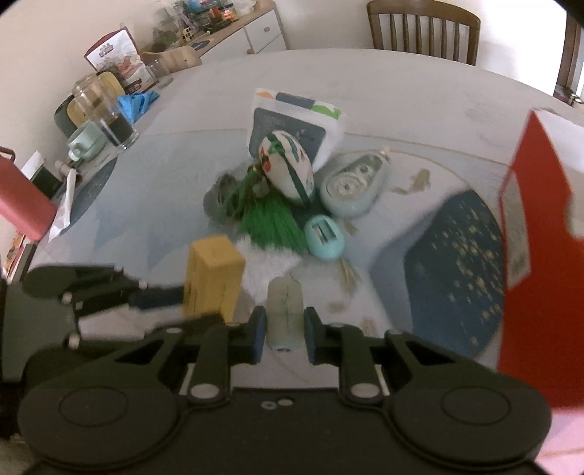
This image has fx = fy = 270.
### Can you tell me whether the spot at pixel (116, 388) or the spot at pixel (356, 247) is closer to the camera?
the spot at pixel (116, 388)

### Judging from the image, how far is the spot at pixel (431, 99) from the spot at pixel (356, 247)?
271 mm

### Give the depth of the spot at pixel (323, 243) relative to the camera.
215 mm

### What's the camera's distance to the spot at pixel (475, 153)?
244 mm

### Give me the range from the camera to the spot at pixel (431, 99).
305 mm

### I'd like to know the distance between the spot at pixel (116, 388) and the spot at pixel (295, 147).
209 mm

